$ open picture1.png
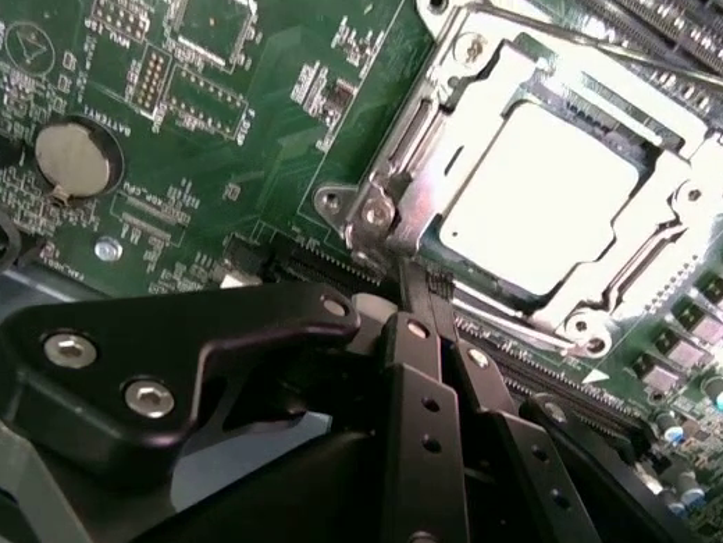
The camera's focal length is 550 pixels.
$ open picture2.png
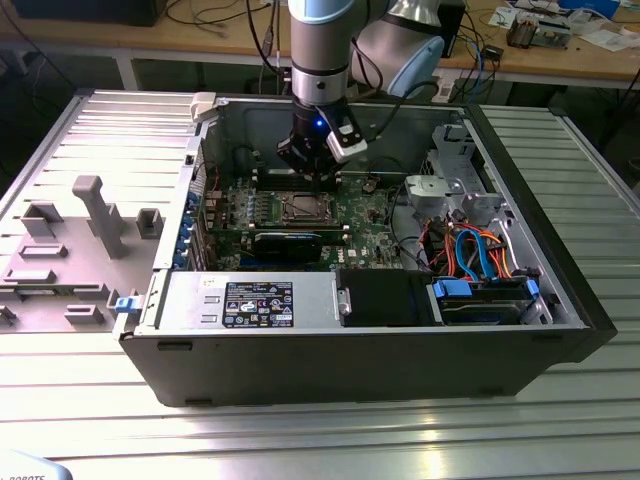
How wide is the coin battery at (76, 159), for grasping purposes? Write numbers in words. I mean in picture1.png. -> Twenty-two millimetres
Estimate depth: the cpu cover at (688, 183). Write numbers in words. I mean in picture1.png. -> One hundred forty-one millimetres
